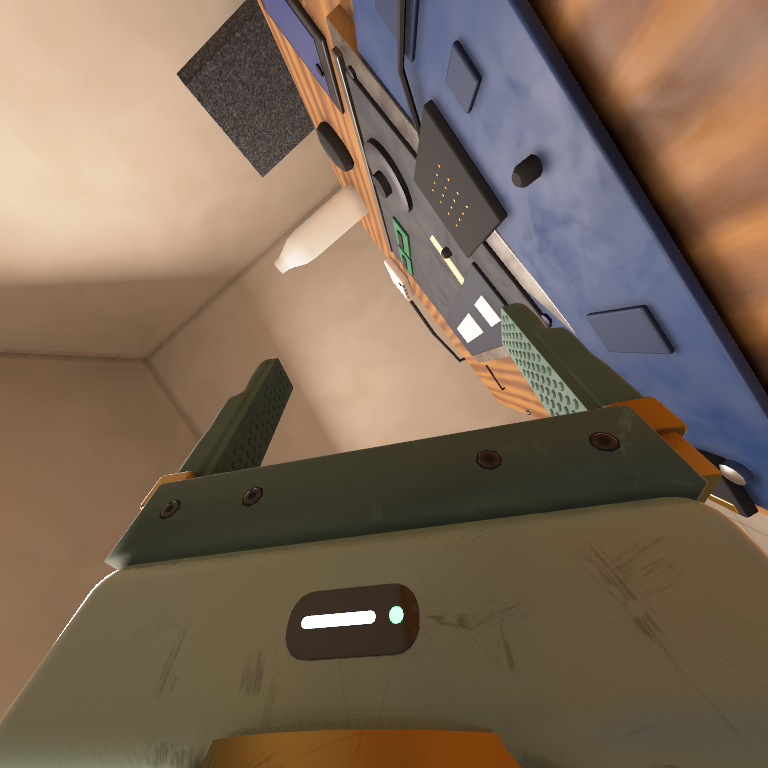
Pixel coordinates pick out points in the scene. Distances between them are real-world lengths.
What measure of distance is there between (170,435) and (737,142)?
9.286 ft

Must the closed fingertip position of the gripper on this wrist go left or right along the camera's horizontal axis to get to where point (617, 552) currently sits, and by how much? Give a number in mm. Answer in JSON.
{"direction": "right", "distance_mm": 29}

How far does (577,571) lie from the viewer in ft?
0.13

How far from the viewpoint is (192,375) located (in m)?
2.49

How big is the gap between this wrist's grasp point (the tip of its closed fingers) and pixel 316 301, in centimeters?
231.8

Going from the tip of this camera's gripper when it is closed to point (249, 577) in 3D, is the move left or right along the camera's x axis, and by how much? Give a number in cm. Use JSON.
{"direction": "left", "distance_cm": 2.5}

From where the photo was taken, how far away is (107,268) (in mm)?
1669

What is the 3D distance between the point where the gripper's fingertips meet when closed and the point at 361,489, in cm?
10.0

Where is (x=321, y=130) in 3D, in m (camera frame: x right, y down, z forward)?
(-0.140, -0.568, 0.672)

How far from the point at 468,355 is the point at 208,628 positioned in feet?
3.70

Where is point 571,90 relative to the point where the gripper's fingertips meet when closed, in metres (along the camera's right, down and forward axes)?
(0.098, -0.139, 0.008)

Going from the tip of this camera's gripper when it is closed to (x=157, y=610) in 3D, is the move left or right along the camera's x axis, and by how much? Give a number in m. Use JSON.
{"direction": "left", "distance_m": 0.040}

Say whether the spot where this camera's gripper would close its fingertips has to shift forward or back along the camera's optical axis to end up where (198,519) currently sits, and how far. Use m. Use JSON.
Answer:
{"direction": "back", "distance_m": 0.088}

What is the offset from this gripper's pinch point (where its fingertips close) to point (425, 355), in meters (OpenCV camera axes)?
(0.306, -0.194, 2.074)

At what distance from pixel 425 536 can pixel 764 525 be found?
8.197 feet

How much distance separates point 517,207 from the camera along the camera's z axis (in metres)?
0.25

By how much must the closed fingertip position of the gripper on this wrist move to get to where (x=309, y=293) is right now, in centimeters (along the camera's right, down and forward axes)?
(-58.0, -68.5, 217.6)

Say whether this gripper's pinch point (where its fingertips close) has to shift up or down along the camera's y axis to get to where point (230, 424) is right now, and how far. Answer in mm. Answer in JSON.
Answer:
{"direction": "down", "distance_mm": 32}

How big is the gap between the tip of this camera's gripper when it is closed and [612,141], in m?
0.17

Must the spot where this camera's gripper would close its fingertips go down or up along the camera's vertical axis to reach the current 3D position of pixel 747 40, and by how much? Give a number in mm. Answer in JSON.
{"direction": "up", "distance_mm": 105}
